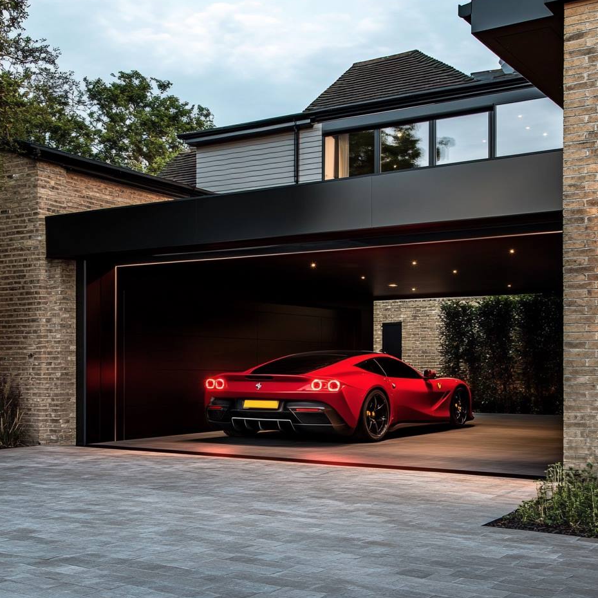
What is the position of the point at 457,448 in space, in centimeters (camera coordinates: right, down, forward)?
(213, 200, 1113)

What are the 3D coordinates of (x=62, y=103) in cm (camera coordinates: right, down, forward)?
(-1025, -844, 3592)

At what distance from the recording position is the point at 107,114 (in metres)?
40.2

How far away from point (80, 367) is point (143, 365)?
1.16 metres

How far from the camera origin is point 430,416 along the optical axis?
13.1 metres

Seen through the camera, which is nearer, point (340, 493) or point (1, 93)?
point (340, 493)

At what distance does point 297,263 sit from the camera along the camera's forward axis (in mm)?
12071

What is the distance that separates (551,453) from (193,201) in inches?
217

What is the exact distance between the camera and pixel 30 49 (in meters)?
14.9

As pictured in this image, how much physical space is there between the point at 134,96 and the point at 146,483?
1406 inches

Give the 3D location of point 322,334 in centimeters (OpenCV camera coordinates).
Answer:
(50, 76, 1789)

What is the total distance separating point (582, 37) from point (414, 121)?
922 cm

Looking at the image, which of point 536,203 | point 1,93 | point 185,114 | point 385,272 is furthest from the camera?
point 185,114

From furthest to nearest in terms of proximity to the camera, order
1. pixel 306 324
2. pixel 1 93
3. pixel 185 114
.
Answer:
pixel 185 114, pixel 306 324, pixel 1 93

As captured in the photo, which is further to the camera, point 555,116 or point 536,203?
point 555,116

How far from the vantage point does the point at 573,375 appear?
6.94 metres

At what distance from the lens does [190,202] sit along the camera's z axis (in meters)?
10.4

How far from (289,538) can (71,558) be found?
1.41m

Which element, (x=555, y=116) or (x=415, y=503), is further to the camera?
(x=555, y=116)

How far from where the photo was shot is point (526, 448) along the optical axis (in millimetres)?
11210

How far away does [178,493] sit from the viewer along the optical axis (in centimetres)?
732

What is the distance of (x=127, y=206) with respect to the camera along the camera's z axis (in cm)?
1124

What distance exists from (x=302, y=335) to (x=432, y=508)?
1049cm
